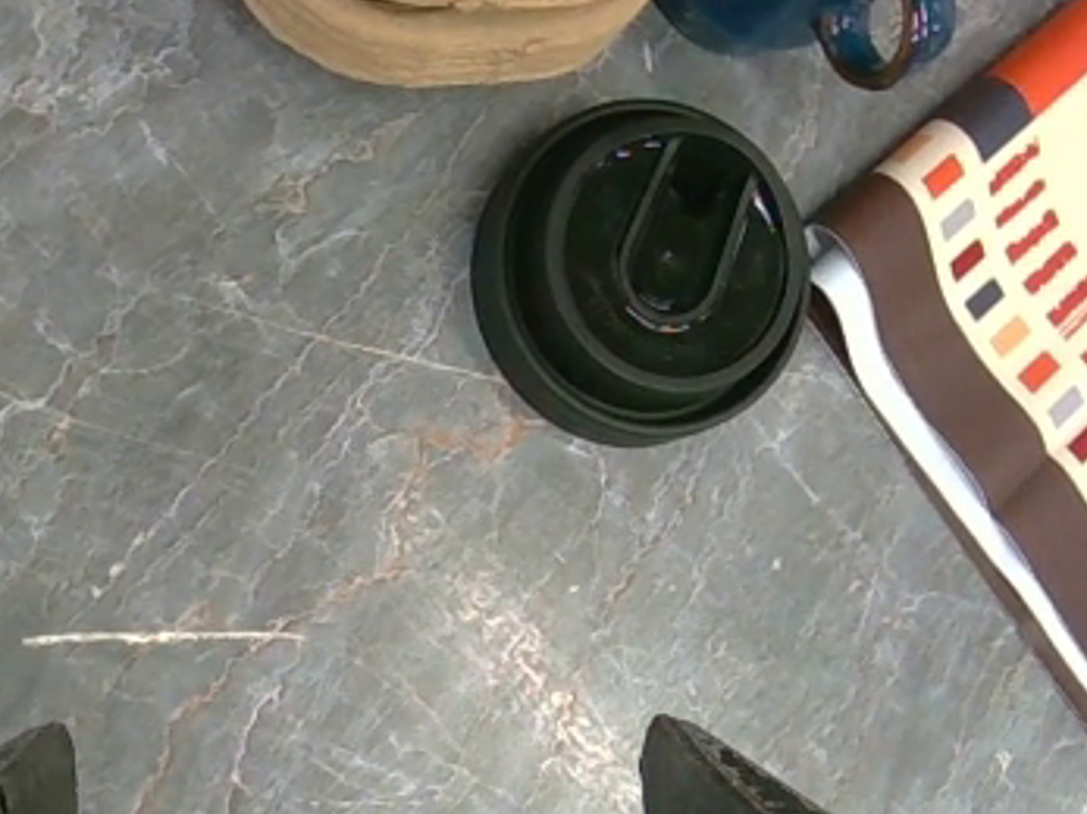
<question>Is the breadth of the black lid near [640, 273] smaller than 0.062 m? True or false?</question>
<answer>False.</answer>
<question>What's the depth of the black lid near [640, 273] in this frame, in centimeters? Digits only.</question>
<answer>31.8</answer>
